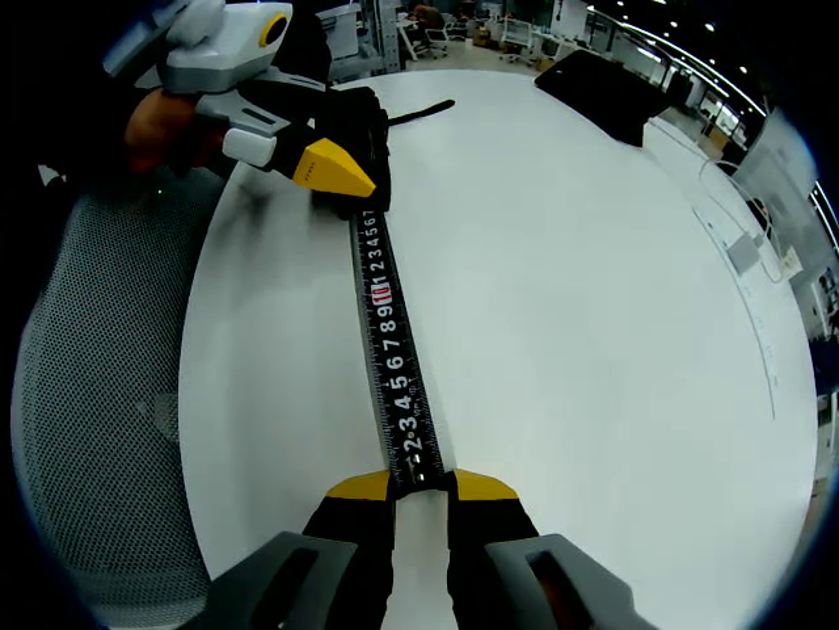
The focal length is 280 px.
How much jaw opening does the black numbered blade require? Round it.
Approximately 1 inch
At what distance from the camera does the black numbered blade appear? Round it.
Approximately 4 inches
